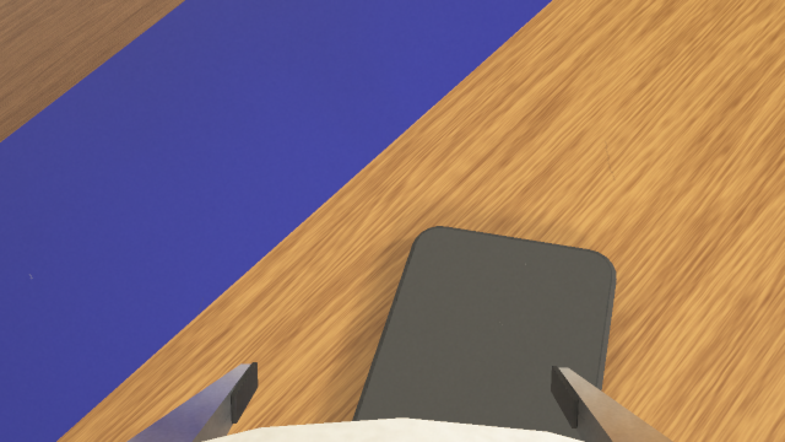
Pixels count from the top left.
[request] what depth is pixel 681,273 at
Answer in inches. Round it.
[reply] Along the camera's viewing axis, pixel 681,273 is 8 inches out.
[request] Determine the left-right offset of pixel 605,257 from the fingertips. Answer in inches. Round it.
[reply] Measured sideways from the fingers, the position of pixel 605,257 is 3 inches to the right.
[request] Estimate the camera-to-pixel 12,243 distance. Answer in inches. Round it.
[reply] In this image, the depth of pixel 12,243 is roughly 11 inches.
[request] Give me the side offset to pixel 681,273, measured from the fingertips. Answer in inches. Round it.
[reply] The off-center distance of pixel 681,273 from the gripper centerline is 4 inches to the right.
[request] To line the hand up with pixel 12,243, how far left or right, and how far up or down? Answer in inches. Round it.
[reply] For a straight-on approach to pixel 12,243, shift the end effector 7 inches to the left and 0 inches up.
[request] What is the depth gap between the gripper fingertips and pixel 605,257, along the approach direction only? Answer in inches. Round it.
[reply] Along where the gripper points, the separation between its tips and pixel 605,257 is 3 inches.
